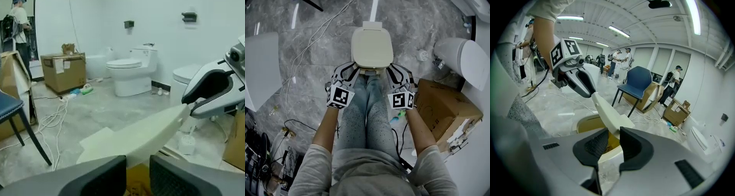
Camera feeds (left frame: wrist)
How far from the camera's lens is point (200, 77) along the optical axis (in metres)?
0.190

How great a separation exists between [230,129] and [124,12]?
268.6 centimetres

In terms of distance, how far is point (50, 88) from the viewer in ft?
6.447

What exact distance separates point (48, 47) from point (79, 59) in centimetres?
135.2

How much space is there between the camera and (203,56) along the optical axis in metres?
1.281

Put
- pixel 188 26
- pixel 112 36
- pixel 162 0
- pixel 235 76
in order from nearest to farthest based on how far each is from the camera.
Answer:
pixel 235 76, pixel 188 26, pixel 162 0, pixel 112 36

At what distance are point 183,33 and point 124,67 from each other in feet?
3.233

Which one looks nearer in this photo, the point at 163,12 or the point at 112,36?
the point at 163,12

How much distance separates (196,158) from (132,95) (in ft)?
3.927

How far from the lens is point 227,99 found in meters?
0.139

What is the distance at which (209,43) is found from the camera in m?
1.171

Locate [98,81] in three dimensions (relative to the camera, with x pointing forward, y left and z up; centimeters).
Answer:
(227.7, 46.9, 30.8)

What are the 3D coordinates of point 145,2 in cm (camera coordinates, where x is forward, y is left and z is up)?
(169.4, -35.9, 166.3)

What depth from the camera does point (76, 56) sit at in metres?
1.653

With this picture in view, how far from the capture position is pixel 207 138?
2.786 ft

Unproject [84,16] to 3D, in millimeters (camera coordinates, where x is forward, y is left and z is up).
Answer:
(2529, 973, 1969)

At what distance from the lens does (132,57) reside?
72.09 inches

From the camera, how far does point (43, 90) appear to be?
1897mm

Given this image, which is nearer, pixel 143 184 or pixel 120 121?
pixel 143 184

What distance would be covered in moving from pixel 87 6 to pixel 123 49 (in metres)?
1.481

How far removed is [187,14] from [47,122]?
2.083m

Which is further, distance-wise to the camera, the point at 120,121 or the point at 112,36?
the point at 112,36

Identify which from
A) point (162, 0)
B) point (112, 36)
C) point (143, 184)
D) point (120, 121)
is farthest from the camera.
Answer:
point (112, 36)
